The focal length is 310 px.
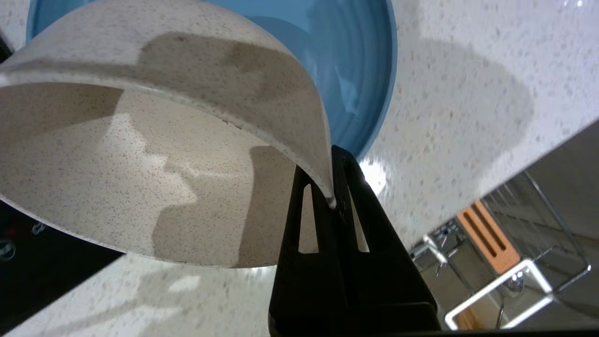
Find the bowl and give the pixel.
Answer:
(154, 141)

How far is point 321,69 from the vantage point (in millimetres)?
188

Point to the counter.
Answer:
(468, 116)

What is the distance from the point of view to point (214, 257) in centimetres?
16.2

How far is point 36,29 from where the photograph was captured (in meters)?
0.171

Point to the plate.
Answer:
[346,70]

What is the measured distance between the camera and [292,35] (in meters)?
0.188

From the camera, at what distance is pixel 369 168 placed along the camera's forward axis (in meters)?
0.193
